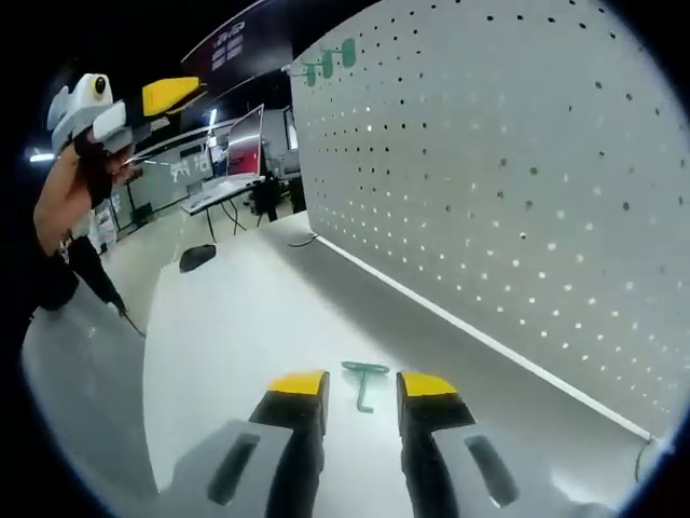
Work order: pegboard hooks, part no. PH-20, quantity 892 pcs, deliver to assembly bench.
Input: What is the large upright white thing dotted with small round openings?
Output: A pegboard
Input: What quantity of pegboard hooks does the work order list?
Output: 892 pcs
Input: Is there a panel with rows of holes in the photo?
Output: Yes, a panel with rows of holes stands on the right.
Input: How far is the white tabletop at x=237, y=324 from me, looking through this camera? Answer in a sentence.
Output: Seen from the camera, the white tabletop at x=237, y=324 lies at a depth of 10.4 inches.
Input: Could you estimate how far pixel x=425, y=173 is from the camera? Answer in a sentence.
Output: Relative to the camera, pixel x=425, y=173 sits at a depth of 7.7 inches.
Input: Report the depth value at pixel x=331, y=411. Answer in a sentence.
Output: The scene depth at pixel x=331, y=411 is 6.5 inches.
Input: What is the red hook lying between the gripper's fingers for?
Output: The hook is green, not red, and its use isn't shown.
